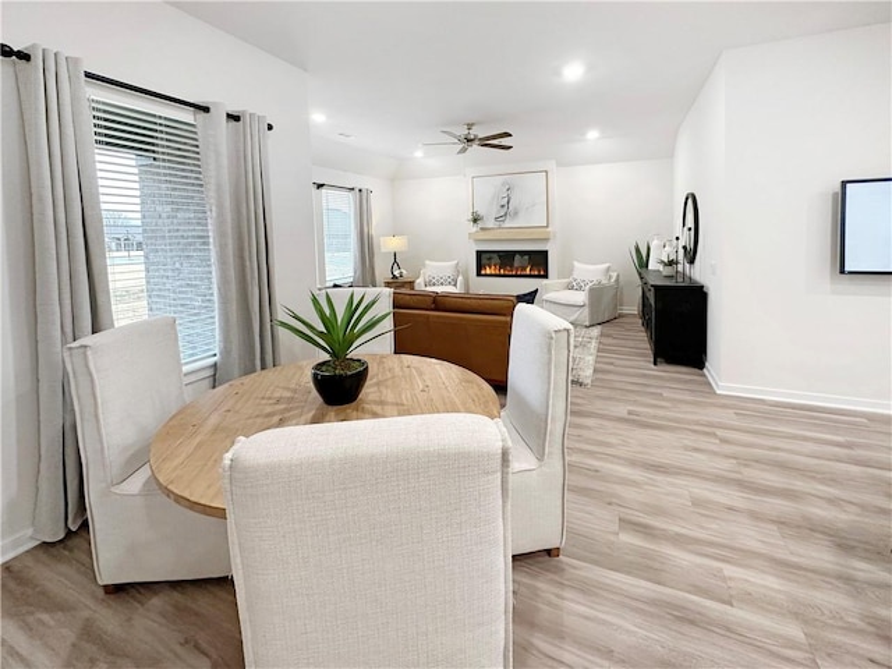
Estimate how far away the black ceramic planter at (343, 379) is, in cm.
177.9
